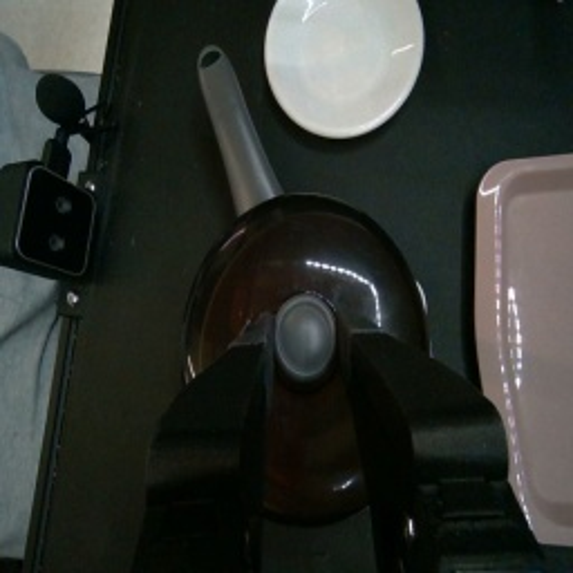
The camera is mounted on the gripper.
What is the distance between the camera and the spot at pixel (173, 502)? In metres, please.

0.070 metres.

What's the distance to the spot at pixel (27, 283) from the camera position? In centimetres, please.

37.4 centimetres.

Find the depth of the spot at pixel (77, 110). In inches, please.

9.6 inches.

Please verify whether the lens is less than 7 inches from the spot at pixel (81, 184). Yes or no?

No.

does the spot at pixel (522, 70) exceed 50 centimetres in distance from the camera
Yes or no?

No.

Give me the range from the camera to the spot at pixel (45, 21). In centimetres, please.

117.9 centimetres.

